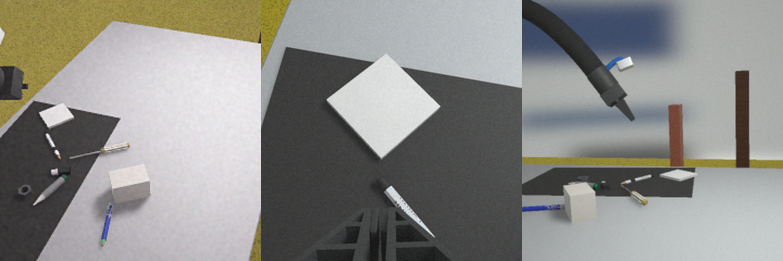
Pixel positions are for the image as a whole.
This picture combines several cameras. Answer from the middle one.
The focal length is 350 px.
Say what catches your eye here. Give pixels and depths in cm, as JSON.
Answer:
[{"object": "tile", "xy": [383, 105], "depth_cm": 31.1}, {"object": "pencil", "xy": [398, 200], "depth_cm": 28.2}]

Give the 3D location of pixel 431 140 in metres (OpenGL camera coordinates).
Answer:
(0.035, -0.009, -0.309)

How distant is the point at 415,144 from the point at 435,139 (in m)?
0.02

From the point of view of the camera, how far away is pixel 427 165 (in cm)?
30.2

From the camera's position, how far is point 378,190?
29.2cm

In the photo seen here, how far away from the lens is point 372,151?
303 mm

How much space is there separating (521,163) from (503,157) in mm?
17

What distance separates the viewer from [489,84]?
1.089 ft

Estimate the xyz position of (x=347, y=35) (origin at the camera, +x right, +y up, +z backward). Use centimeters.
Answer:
(-4.3, 9.3, -34.2)

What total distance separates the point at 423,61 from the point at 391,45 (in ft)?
0.12

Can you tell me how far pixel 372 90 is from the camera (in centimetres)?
31.5

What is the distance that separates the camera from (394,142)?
0.30 meters

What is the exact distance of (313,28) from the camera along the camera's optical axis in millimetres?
343

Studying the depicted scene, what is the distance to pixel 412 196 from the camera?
292mm
